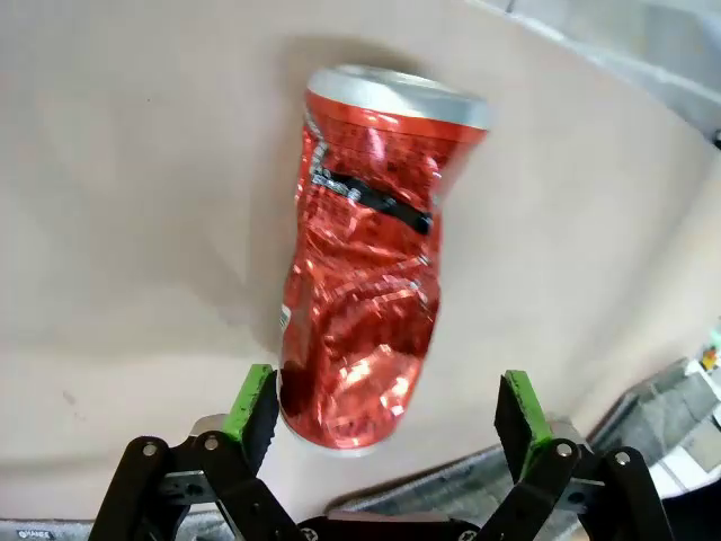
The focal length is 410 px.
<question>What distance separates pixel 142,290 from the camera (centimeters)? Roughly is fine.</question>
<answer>13</answer>
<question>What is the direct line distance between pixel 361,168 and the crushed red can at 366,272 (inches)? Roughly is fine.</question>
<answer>1</answer>
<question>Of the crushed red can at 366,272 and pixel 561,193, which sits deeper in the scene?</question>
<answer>pixel 561,193</answer>
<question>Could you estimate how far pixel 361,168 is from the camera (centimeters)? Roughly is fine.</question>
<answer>10</answer>
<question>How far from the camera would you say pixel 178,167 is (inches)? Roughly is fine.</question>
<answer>4</answer>
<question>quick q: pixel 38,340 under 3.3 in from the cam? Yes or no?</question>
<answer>No</answer>
